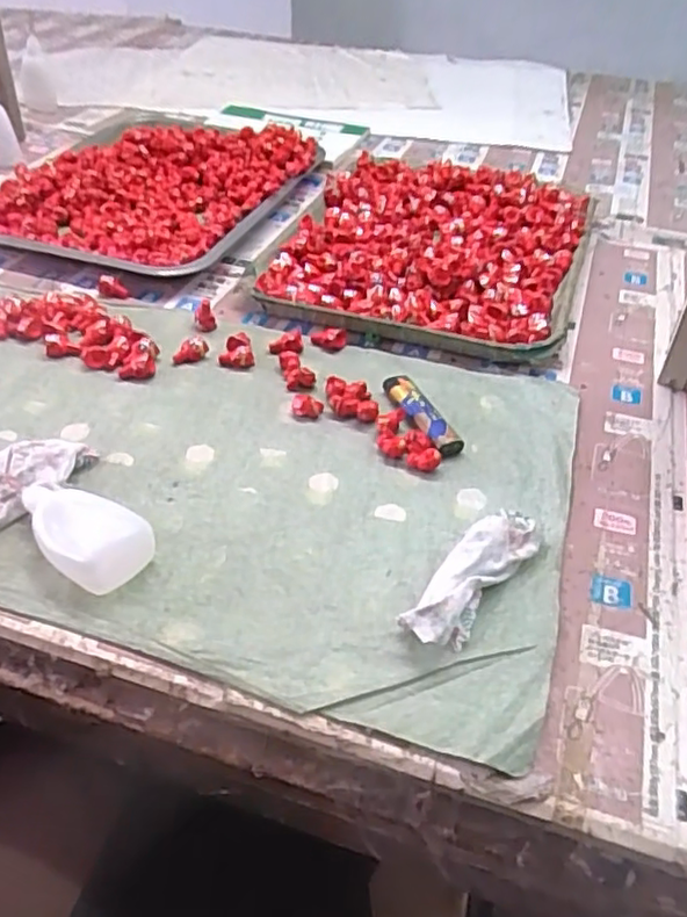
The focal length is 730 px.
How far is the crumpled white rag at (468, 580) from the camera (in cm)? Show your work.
Edges: (522, 515), (421, 642)
Real size ≈ 8.1 cm
Size in pixels = √((522 − 421)² + (642 − 515)²) = 162 px
Distance from the camera = focal length × real size ÷ size in pixels = 730 × 8.1 ÷ 162 = 36.5 cm
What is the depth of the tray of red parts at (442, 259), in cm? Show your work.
Edges: (267, 263), (568, 328)
Real size ≈ 27.8 cm
Size in pixels = √((568 − 267)² + (328 − 263)²) = 308 px
Distance from the camera = focal length × real size ÷ size in pixels = 730 × 27.8 ÷ 308 = 65.9 cm
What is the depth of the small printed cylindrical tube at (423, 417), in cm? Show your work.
Edges: (389, 377), (456, 455)
Real size ≈ 6.8 cm
Size in pixels = √((456 − 389)² + (455 − 377)²) = 103 px
Distance from the camera = focal length × real size ÷ size in pixels = 730 × 6.8 ÷ 103 = 48.2 cm
